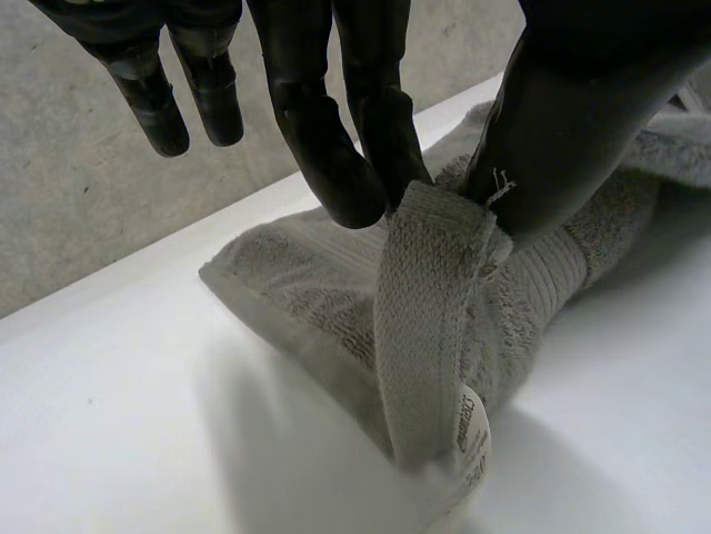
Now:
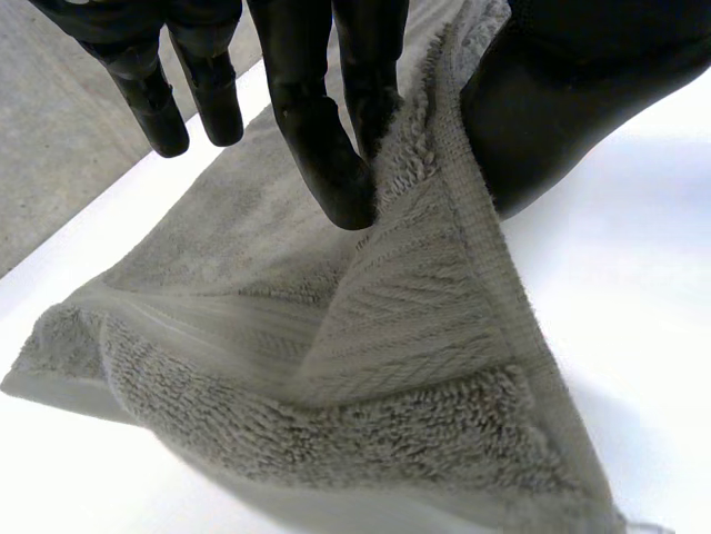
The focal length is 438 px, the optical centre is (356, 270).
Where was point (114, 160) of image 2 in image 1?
[237, 184]
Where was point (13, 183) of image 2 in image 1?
[145, 182]
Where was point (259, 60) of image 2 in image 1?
hidden
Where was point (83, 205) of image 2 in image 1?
[198, 218]
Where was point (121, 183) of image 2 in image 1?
[238, 205]
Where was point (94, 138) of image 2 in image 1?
[228, 159]
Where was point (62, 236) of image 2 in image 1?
[169, 242]
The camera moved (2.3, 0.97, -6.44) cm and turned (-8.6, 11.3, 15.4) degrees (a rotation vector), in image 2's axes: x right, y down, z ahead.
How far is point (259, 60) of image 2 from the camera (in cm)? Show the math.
In image 1: hidden, so can't triangulate
Depth ≈ 75.6 cm
